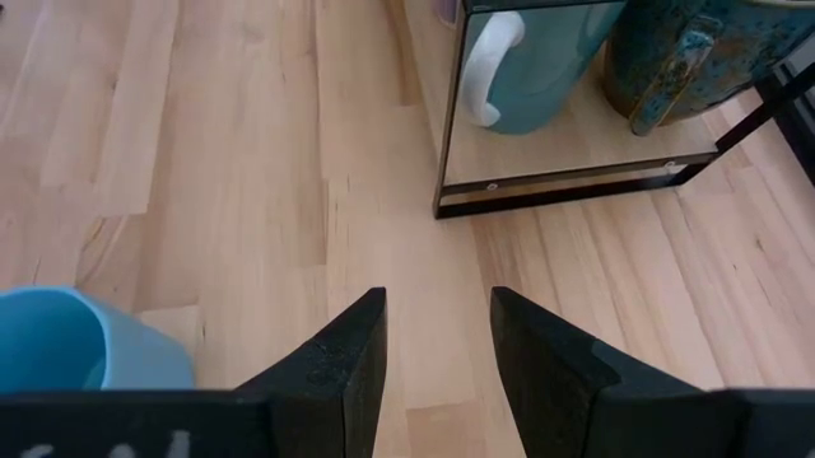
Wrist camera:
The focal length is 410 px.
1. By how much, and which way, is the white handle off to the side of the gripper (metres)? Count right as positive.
0.036
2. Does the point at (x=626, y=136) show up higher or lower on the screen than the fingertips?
higher
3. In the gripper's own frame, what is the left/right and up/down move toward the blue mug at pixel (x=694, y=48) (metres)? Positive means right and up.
(0.122, 0.069)
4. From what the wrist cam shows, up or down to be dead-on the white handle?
up
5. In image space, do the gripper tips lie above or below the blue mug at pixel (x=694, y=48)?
below
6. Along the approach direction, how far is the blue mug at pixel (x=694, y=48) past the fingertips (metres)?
0.110
